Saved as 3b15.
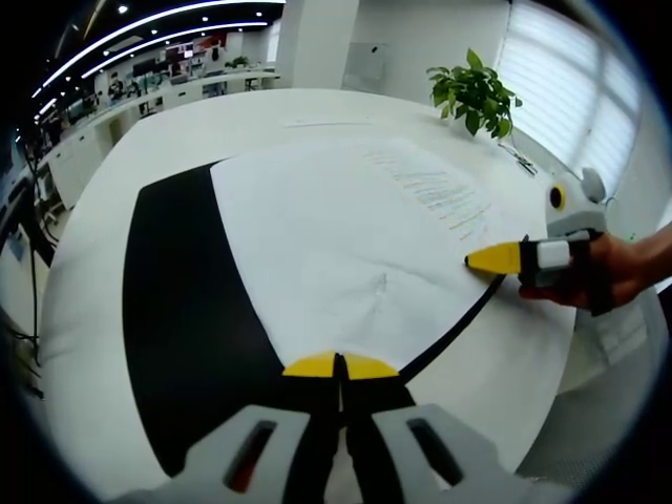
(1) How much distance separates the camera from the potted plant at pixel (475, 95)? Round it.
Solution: ~54 centimeters
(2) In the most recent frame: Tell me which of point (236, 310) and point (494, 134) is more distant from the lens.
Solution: point (494, 134)
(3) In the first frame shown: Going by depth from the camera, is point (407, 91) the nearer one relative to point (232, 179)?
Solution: no
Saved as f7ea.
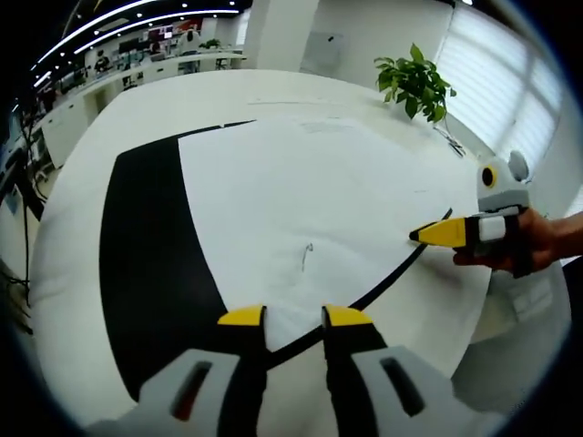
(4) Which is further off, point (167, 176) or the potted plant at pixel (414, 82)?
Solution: the potted plant at pixel (414, 82)
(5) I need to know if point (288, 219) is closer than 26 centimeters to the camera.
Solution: yes
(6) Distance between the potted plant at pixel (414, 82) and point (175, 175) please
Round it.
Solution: ~90 centimeters
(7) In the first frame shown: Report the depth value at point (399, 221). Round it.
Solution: ~21 centimeters
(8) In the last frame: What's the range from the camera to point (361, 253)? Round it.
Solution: ~16 centimeters
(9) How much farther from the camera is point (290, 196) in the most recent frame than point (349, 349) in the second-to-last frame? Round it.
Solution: 7 centimeters
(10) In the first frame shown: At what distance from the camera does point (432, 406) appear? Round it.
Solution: ~6 centimeters
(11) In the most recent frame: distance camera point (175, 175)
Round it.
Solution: ~19 centimeters
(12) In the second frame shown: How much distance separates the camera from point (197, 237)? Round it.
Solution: ~15 centimeters
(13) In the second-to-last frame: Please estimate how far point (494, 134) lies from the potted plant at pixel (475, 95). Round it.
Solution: ~23 centimeters
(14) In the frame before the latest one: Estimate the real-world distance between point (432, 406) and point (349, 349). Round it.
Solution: ~7 centimeters
